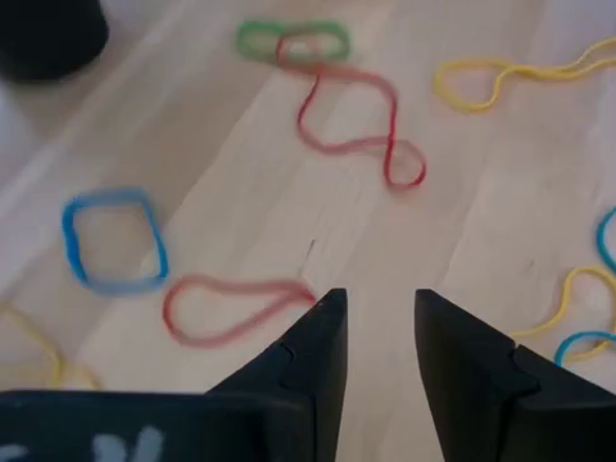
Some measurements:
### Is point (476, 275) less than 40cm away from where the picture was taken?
Yes

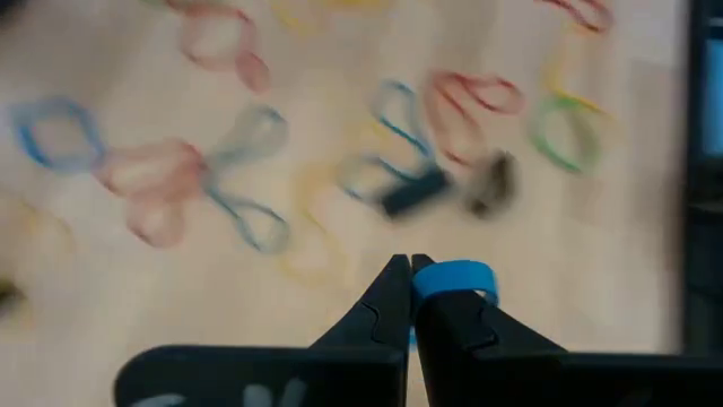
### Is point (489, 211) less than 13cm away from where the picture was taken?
No

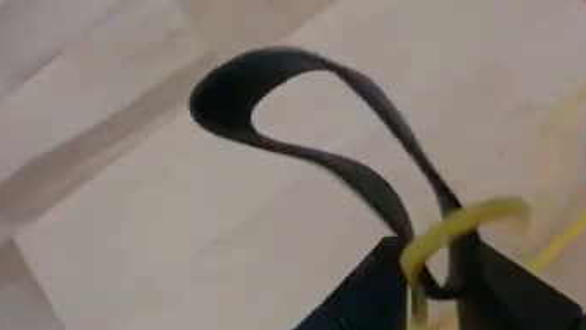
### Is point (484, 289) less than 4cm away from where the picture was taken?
No

